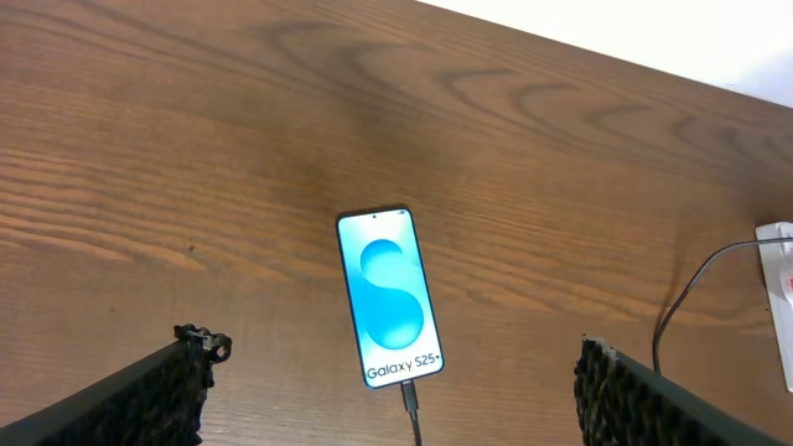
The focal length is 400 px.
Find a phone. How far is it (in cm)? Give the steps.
Position in the image: (400, 353)
Opposite edges: (372, 209), (405, 379)
Apparent size = √((405 - 372)² + (379 - 209)²) = 173 px
Actual size ≈ 16.0 cm
Depth = focal length × actual size / apparent size = 400 × 16.0 / 173 = 37.0 cm
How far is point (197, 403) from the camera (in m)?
0.096
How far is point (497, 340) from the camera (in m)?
0.399
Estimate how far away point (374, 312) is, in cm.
36.8
